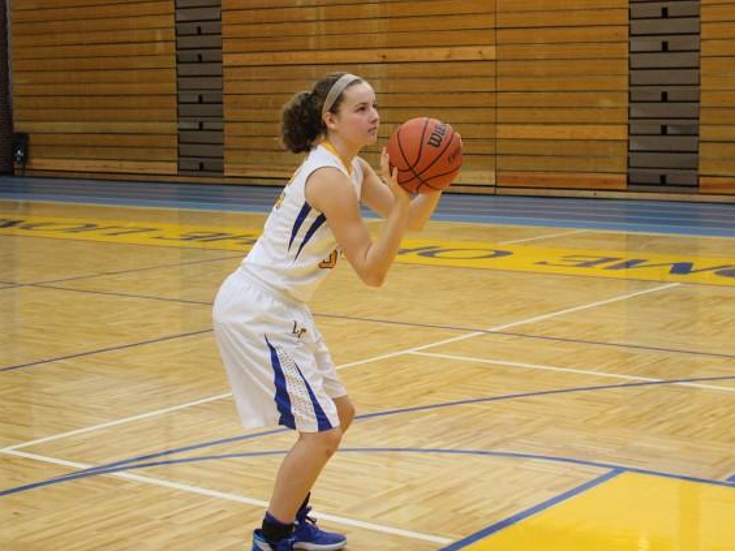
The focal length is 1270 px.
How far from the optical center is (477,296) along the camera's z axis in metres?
8.62

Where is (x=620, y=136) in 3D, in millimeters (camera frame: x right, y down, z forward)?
(3252, -1791, 16085)

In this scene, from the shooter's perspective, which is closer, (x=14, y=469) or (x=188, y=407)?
(x=14, y=469)

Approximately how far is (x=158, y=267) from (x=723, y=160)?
316 inches

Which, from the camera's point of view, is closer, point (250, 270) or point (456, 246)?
point (250, 270)

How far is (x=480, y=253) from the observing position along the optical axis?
1094cm

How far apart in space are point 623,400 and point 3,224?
32.3 ft

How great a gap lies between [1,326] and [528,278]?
3797 millimetres

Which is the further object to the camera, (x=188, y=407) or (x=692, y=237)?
(x=692, y=237)

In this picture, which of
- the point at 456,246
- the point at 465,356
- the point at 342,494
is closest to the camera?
the point at 342,494

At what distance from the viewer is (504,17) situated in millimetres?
16811

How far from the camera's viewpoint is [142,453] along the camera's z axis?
4.83m

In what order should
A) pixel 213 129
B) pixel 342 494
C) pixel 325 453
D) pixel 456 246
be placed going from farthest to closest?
1. pixel 213 129
2. pixel 456 246
3. pixel 342 494
4. pixel 325 453

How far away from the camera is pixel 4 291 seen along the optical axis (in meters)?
9.13

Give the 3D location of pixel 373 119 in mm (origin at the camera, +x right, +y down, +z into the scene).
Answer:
(17, -437, 3539)

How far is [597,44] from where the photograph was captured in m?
16.2

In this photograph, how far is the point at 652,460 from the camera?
456 cm

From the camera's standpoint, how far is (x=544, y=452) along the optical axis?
4.72 meters

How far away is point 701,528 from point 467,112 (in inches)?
546

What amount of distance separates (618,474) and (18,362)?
138 inches

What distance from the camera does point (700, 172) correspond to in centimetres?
1555

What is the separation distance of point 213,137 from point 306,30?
254cm

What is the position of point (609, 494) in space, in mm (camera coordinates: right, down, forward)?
(798, 723, 4156)
